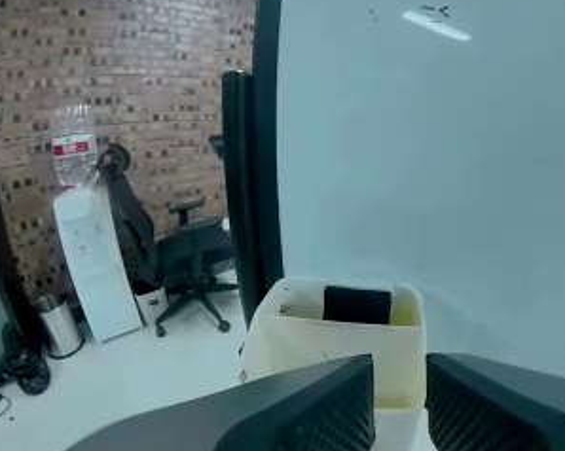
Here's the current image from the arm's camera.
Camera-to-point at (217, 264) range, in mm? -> ~1857 mm.
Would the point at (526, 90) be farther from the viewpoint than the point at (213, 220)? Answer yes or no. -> No.
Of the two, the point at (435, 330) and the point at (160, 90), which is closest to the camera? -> The point at (435, 330).
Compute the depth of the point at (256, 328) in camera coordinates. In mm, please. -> ~207 mm.
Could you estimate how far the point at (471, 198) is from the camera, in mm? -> ~180 mm.
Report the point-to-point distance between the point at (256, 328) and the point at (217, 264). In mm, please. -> ~1701 mm.
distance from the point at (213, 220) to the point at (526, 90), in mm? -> ~1951 mm.
